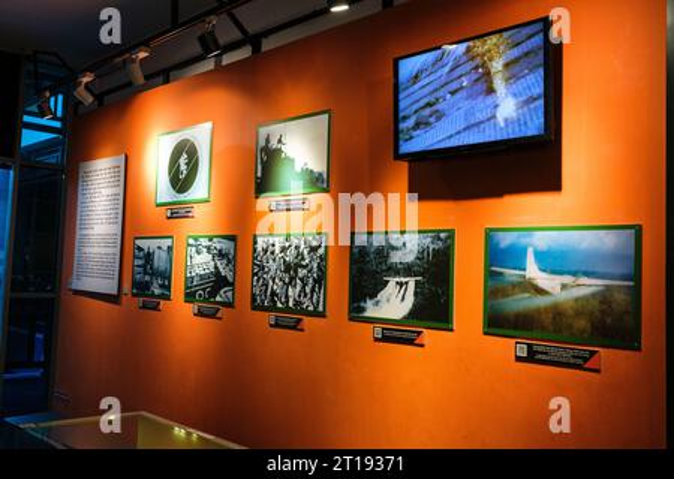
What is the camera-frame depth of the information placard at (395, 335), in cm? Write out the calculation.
Edges: (372, 333), (423, 338)
Actual size across the view ≈ 28.2 cm
Size in pixels = √((423 - 372)² + (338 - 333)²) = 51 px
Focal length ≈ 600 px
Distance = focal length · actual size / size in pixels = 600 · 28.2 / 51 = 331.8 cm
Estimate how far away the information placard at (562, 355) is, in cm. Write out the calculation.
Edges: (514, 351), (600, 361)
Actual size across the view ≈ 38.3 cm
Size in pixels = √((600 - 514)² + (361 - 351)²) = 87 px
Distance = focal length · actual size / size in pixels = 600 · 38.3 / 87 = 264.1 cm
